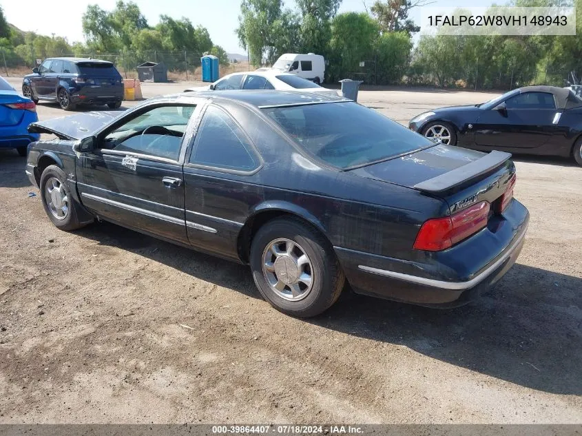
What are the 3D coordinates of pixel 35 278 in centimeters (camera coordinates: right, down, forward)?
(-219, 52, 418)

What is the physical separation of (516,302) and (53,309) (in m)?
3.53

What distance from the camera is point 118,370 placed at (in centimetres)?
299

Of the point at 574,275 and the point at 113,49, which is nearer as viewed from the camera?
the point at 574,275

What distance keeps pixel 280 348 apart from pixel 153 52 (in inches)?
1993

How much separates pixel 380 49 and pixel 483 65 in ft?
29.1

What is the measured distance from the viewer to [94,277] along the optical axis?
13.8 ft

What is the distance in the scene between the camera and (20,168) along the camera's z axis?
836 centimetres

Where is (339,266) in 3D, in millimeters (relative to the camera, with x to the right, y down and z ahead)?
(324, 320, 3240)

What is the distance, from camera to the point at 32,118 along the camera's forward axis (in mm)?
8469

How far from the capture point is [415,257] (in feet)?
9.50

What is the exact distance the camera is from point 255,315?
3.62 meters

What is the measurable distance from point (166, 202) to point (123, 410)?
1.80 metres

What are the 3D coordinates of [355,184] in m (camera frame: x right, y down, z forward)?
(0.40, -0.21, 3.06)

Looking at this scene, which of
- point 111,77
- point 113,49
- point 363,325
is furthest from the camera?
point 113,49

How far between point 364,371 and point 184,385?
1073 millimetres

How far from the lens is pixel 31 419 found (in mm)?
2580

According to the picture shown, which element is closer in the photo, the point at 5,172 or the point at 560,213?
the point at 560,213

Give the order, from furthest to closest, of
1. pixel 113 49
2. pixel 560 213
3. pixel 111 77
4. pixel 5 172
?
1. pixel 113 49
2. pixel 111 77
3. pixel 5 172
4. pixel 560 213

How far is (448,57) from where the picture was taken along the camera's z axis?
42094 mm

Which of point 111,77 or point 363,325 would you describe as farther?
point 111,77

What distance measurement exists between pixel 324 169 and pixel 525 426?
184 centimetres

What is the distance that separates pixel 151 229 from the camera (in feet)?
14.0
